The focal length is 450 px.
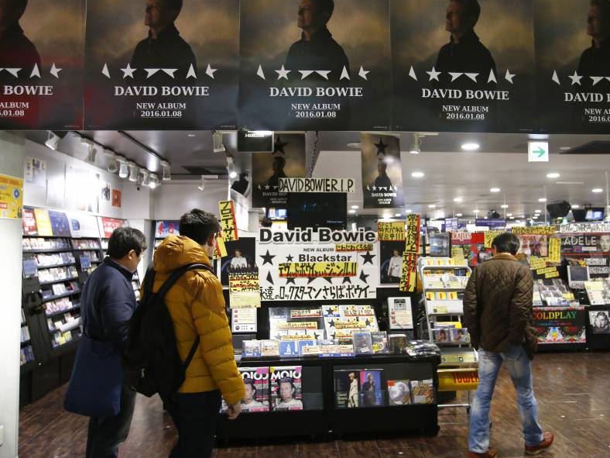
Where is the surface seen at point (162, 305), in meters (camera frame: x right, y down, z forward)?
(-0.68, 0.37, 2.18)

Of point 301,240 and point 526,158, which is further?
point 526,158

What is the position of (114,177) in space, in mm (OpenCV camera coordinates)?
(-3866, -1056, 9244)

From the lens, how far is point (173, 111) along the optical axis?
2.59 meters

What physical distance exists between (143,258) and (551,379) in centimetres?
807

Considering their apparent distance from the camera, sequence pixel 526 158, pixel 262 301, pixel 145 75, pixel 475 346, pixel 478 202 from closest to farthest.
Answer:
pixel 145 75
pixel 475 346
pixel 262 301
pixel 526 158
pixel 478 202

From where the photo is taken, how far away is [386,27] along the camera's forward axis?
2706 millimetres

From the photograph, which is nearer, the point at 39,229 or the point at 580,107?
the point at 580,107

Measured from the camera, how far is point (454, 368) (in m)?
4.47

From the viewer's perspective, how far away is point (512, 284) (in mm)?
3460

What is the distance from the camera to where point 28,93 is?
2614 mm

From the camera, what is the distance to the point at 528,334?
3425mm

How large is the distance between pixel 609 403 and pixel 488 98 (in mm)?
4164

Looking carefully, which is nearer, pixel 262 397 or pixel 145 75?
pixel 145 75

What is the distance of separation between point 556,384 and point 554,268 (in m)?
2.63

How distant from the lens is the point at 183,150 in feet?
25.8

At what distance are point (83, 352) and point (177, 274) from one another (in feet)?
3.03

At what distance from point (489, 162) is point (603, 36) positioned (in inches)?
224

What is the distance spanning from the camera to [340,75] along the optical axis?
8.74ft

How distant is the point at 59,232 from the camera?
6.85 m

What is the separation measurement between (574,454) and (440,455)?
111 cm

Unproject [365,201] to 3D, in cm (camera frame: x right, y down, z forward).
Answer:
(73, -33, 543)

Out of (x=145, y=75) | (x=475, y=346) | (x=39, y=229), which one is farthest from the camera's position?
(x=39, y=229)
